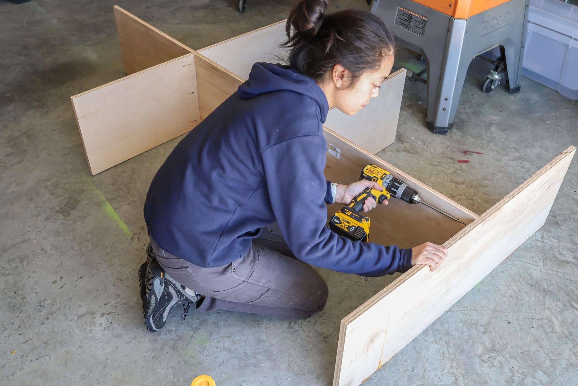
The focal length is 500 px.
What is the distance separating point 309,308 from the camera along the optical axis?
181 centimetres

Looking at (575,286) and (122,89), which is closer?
(575,286)

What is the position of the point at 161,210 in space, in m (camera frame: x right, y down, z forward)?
(-0.38, 0.05, 1.46)

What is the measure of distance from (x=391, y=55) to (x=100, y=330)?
1386 mm

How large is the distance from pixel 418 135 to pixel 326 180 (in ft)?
3.19

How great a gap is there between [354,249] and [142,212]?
1216 millimetres

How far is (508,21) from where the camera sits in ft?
9.05

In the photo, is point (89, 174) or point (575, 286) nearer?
point (575, 286)

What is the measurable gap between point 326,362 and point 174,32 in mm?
2842

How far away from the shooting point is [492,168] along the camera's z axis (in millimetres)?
2574

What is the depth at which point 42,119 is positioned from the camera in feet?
9.26

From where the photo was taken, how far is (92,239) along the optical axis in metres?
2.15

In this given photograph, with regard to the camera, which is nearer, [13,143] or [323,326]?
[323,326]

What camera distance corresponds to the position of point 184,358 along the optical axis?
1.74m

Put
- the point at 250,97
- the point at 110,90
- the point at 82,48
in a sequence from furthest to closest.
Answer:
1. the point at 82,48
2. the point at 110,90
3. the point at 250,97

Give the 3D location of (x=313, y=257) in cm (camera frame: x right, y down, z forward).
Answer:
(7, 18, 138)

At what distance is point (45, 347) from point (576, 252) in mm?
2142

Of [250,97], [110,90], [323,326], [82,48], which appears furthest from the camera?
[82,48]

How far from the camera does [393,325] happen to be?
5.12 ft

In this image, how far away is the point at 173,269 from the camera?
1603 mm

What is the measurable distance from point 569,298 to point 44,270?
209 centimetres

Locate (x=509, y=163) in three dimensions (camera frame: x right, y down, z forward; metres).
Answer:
(1.16, -0.15, 2.60)

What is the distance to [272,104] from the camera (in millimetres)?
1288
